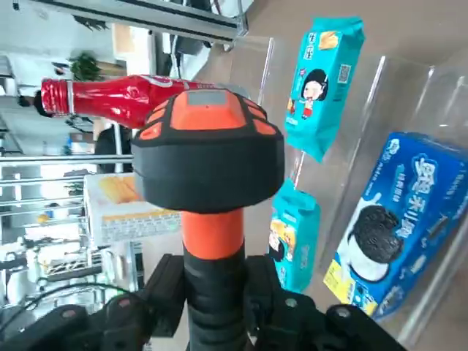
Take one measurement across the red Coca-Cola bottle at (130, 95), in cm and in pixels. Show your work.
Actual span ≈ 4.6 cm
Edge pixels: (130, 75), (130, 127)
Span in pixels = 127 - 75 = 52 px
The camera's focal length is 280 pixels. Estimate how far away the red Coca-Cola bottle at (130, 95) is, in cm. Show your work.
Depth = focal length × actual span / span in pixels = 280 × 4.6 / 52 = 24.8 cm
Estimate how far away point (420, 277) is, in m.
0.296
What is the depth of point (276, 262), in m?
0.312
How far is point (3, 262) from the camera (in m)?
2.146
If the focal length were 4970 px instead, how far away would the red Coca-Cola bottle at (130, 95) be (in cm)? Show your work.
Depth = focal length × actual span / span in pixels = 4970 × 4.6 / 52 = 439.7 cm
